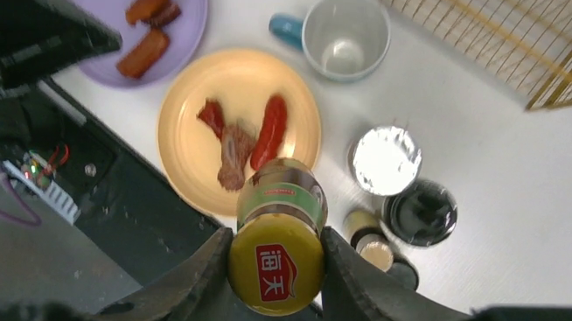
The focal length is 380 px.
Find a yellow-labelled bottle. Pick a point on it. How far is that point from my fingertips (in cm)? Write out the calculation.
Where the fingertips would meet: at (277, 233), depth ~ 14.9 cm
Yellow-labelled bottle: at (275, 256), depth ~ 11.7 cm
Forward = object depth - fingertip depth = 11.7 - 14.9 = -3.2 cm
Right of the fingertips ~ 0.0 cm
Down from the fingertips ~ 0.4 cm
Straight-line distance = sqrt(forward**2 + right**2 + down**2) = sqrt((-3.2)**2 + 0.0**2 + 0.4**2) = 3.2 cm
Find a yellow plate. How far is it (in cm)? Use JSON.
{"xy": [237, 75], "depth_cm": 45.6}
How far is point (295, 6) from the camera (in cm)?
45.2
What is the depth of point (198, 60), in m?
0.445
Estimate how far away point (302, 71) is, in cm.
45.6
